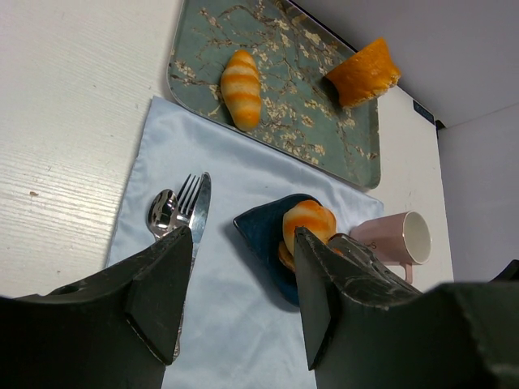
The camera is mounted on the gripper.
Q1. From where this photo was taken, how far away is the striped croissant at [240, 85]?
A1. It's 17.2 in away.

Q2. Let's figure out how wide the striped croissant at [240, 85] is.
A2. The striped croissant at [240, 85]: about 2.1 in.

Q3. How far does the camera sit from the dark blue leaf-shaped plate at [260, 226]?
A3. Around 16.4 in.

